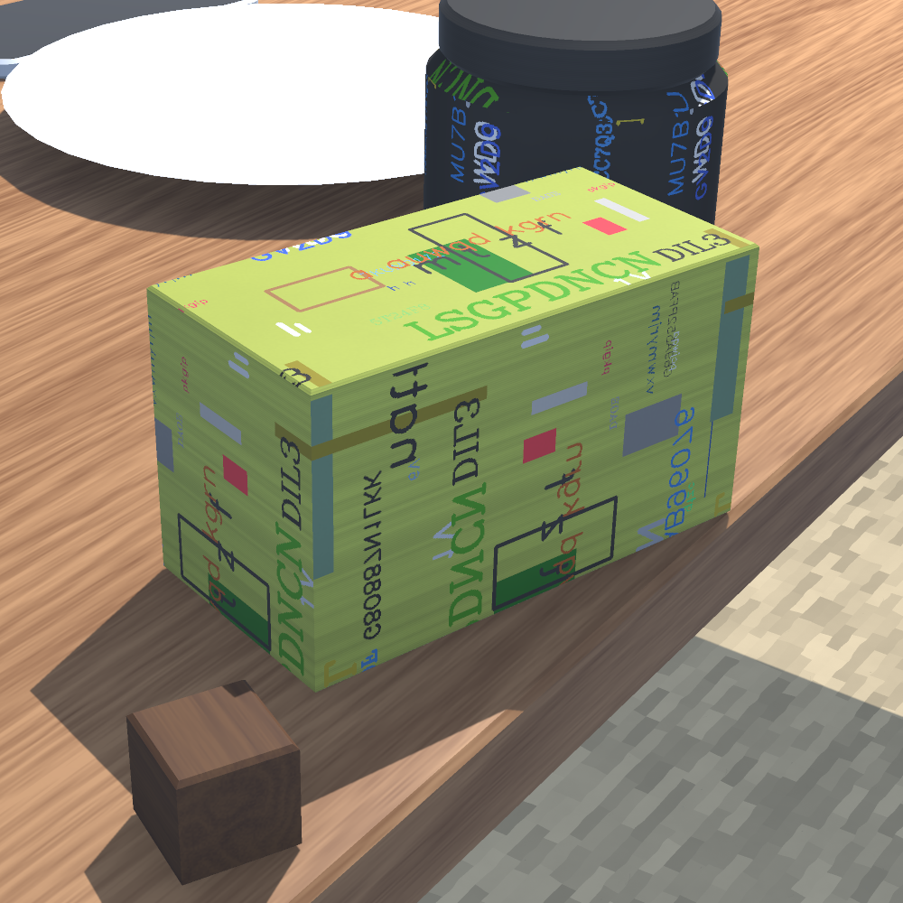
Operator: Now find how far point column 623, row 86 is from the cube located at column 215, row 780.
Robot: Around 23.4 cm
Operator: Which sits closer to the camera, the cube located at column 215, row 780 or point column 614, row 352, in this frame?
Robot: The cube located at column 215, row 780
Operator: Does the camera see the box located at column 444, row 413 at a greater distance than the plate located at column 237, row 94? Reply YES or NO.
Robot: NO
